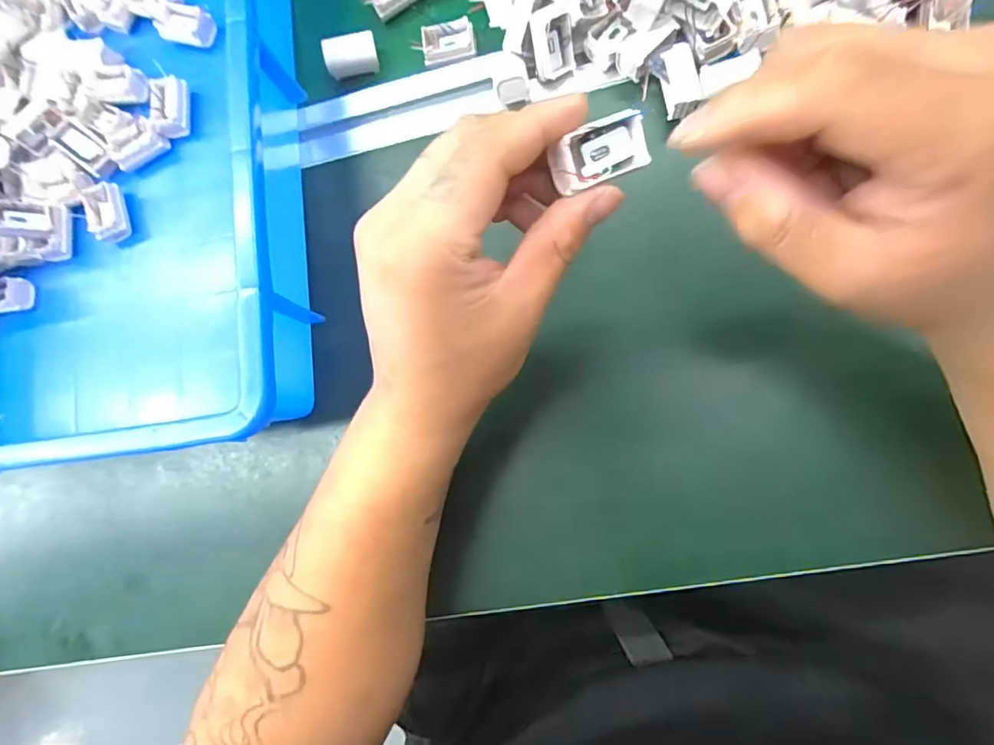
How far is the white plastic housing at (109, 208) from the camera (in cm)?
34.0
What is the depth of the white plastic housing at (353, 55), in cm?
34.0
